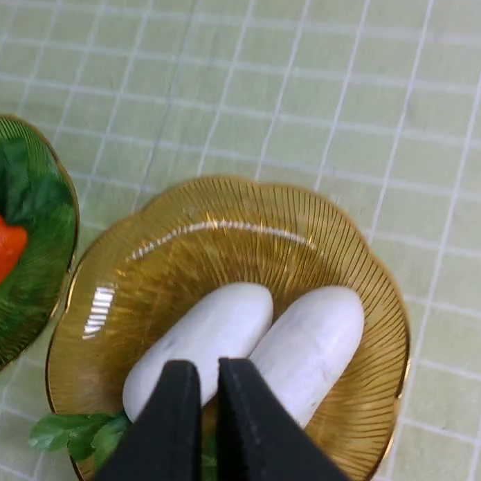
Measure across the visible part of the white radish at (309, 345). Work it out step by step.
True size ≈ 5.1 cm
Endpoints: (275, 322), (344, 370)
Apparent size = √((344 - 275)² + (370 - 322)²) = 84 px
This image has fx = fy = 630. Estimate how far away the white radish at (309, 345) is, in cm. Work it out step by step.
Depth = focal length × true size / apparent size = 630 × 5.1 / 84 = 38.2 cm
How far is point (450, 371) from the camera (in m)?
0.408
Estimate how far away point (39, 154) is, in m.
0.505
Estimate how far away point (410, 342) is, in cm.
38.9
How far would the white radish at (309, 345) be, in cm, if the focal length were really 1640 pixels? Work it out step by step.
Depth = focal length × true size / apparent size = 1640 × 5.1 / 84 = 99.6 cm
